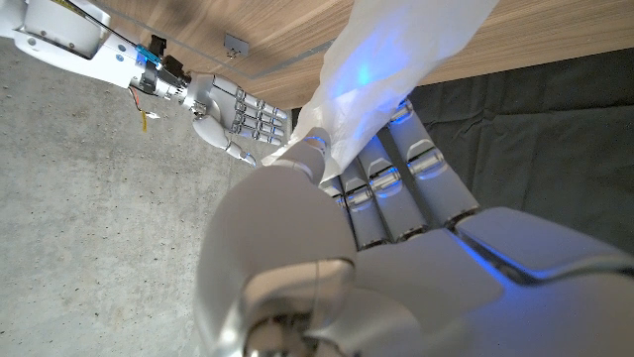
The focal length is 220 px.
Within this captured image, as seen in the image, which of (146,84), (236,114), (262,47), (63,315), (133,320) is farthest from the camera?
(133,320)

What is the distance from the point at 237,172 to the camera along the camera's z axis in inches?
37.03

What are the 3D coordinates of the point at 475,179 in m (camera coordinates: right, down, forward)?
(0.420, -0.024, 0.587)

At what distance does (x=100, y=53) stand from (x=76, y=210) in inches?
20.30

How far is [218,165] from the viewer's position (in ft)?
2.884

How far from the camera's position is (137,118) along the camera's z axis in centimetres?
68.0

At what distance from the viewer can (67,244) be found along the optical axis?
1.979 feet

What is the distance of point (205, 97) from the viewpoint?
1.329ft

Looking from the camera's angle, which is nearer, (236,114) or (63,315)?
(236,114)

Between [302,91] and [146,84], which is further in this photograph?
[302,91]

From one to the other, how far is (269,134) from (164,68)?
0.214 meters

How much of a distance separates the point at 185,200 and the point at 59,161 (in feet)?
1.042

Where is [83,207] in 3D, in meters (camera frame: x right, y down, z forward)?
(-0.659, 0.047, 0.618)

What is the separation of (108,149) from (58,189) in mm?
144

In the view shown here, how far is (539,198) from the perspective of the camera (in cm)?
50.5

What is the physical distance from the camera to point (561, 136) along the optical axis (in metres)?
0.476

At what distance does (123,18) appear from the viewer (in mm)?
477

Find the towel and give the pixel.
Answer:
(396,60)
